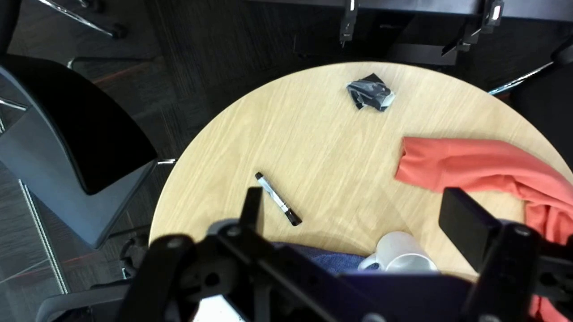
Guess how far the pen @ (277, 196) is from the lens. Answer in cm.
66.7
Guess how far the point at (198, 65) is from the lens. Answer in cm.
134.8
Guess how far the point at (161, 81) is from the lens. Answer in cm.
137.2
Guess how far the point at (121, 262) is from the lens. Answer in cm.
106.8
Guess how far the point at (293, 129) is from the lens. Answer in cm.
65.8
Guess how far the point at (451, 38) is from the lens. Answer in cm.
125.7
